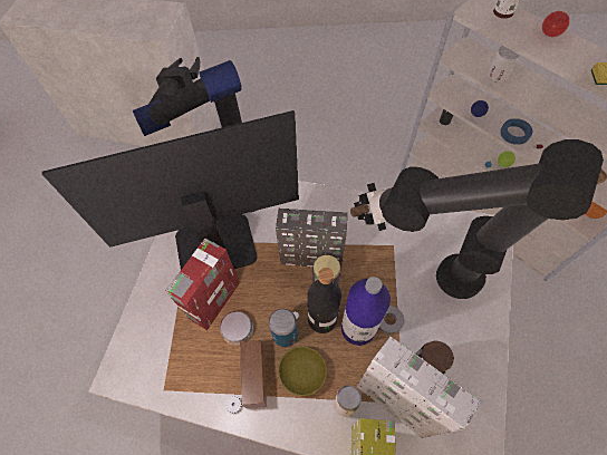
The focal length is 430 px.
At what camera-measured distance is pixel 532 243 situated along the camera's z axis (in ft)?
7.276

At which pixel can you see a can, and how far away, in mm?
(283, 327), 990 mm

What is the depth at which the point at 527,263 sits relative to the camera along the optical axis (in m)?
2.171

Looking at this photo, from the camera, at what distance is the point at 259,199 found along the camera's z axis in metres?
1.084

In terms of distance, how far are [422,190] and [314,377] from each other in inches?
20.53

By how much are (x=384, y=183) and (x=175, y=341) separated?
1.638m

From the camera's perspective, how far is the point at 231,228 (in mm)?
1253

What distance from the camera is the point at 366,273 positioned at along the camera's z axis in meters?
1.187

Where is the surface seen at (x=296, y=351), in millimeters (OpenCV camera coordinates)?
(-21, 314, 1061)

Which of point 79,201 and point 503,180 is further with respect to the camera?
point 79,201

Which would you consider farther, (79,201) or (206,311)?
(206,311)

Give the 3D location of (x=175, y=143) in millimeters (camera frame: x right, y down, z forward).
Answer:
(-253, -164, 840)

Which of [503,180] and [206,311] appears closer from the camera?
[503,180]

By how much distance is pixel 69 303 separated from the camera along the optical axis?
2101 mm

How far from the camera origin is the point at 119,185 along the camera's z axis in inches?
35.22

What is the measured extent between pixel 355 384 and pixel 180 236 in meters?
0.638

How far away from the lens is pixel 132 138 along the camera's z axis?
2551 mm

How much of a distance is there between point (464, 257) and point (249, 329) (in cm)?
54.3
